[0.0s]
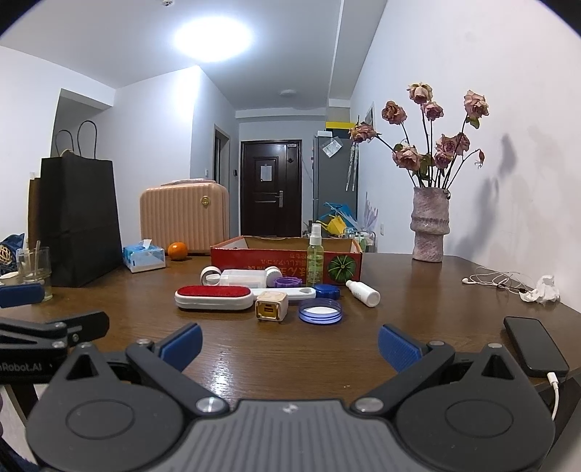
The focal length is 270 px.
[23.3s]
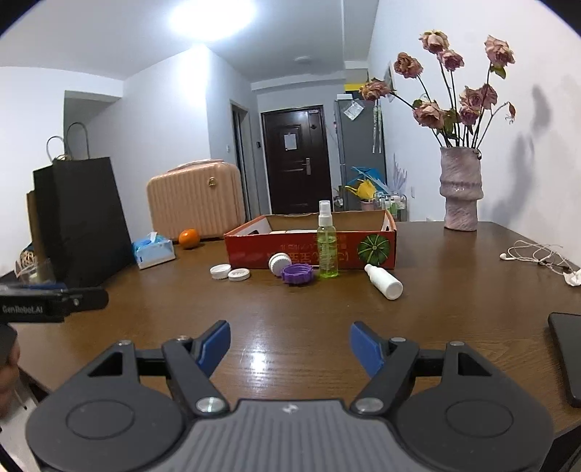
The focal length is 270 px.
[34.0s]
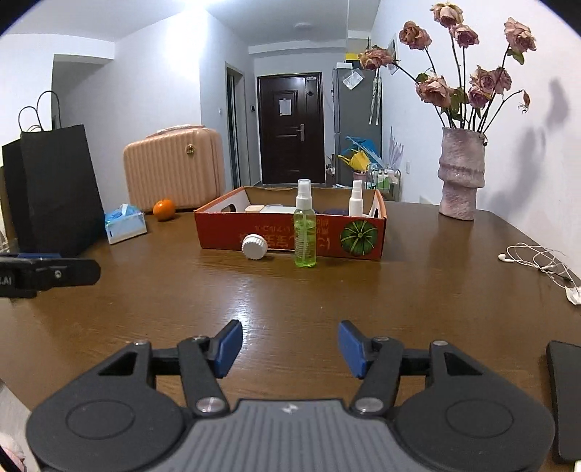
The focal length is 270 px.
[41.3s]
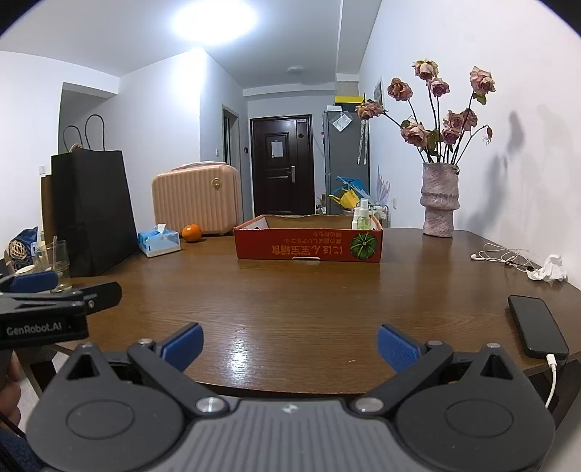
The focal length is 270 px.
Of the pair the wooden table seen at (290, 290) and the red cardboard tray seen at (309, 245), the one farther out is the red cardboard tray.
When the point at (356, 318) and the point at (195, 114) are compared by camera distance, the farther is the point at (195, 114).
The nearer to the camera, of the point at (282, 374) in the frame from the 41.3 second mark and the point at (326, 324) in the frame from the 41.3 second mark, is the point at (282, 374) in the frame from the 41.3 second mark.
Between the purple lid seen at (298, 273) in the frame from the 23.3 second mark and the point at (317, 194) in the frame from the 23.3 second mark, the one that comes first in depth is the purple lid seen at (298, 273) in the frame from the 23.3 second mark.
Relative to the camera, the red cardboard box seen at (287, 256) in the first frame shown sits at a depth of 56.5 cm.
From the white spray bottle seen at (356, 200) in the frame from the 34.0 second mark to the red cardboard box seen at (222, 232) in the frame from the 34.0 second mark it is 27.3 cm.
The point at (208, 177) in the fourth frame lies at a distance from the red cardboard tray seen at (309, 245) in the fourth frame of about 46.6 cm.
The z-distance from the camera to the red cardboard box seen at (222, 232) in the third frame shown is 46.6 cm.
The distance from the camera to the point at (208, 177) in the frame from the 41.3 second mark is 83.2 cm.
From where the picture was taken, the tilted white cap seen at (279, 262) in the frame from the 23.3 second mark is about 47.3 cm away.
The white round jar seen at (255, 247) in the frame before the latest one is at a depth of 42.4 cm.
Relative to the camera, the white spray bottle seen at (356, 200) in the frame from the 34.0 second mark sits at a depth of 53.1 cm.
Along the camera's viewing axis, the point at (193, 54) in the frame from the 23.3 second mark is 244.4 cm out.
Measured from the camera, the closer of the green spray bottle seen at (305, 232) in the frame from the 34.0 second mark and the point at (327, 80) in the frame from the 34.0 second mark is the green spray bottle seen at (305, 232) in the frame from the 34.0 second mark.
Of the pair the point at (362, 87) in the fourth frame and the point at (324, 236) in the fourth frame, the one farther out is the point at (362, 87) in the fourth frame.
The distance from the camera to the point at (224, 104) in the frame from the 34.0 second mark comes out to 318.1 cm.
